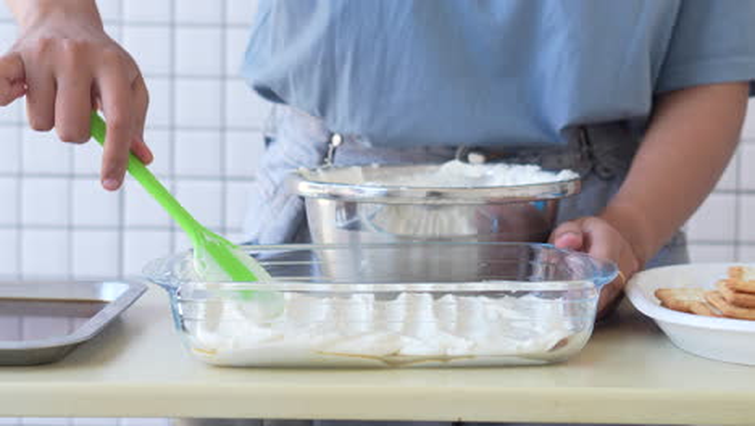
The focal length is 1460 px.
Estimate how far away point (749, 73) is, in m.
1.395
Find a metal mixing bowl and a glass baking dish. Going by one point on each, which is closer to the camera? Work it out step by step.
Metal mixing bowl: pixel (421, 207), depth ~ 115.4 cm
Glass baking dish: pixel (391, 307), depth ~ 102.7 cm
Depths: 102.7 < 115.4
Closer: glass baking dish
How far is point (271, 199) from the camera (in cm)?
146.5
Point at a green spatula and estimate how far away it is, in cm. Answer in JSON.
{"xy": [200, 238], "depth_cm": 110.3}
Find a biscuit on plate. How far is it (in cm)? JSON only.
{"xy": [686, 300], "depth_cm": 110.5}
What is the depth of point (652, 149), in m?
1.368
